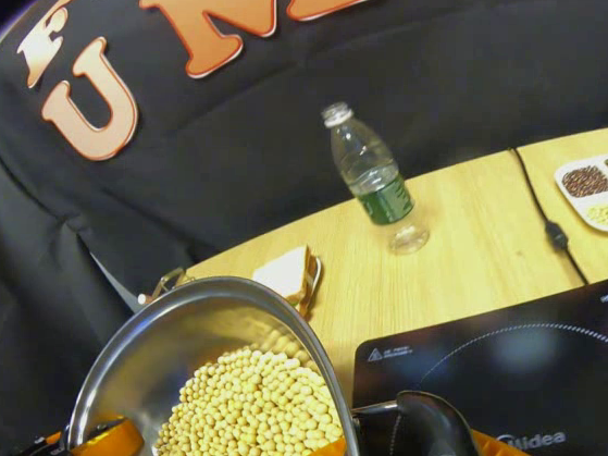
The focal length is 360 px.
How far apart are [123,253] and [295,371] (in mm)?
900

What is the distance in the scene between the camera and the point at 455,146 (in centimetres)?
60.0

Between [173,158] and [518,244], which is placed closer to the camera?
[518,244]

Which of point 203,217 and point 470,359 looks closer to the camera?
point 470,359

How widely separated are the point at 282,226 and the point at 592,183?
1.905 feet

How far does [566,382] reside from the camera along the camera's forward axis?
0.542 ft

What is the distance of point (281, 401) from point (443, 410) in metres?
0.119

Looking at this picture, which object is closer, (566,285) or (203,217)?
(566,285)

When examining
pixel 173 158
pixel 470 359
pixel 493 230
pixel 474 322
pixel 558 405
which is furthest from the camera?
pixel 173 158

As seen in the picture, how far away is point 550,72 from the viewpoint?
44.9cm

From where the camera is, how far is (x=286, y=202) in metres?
0.770

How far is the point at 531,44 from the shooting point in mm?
430

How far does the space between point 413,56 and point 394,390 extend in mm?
562

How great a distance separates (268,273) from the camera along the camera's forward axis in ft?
1.750

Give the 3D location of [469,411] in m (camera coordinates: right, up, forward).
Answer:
(0.113, -0.149, 0.197)

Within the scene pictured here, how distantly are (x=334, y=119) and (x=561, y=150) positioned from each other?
1.252 ft

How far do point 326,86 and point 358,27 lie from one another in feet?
0.444

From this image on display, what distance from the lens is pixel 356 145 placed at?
39.0 cm

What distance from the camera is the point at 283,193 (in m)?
0.753

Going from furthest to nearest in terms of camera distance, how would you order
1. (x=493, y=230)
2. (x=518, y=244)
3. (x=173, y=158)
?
1. (x=173, y=158)
2. (x=493, y=230)
3. (x=518, y=244)

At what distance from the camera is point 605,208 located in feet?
0.977

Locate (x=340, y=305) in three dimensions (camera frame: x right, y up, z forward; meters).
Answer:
(0.047, -0.115, 0.450)

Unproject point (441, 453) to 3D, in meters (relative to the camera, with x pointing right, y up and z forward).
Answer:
(0.039, -0.080, 0.082)
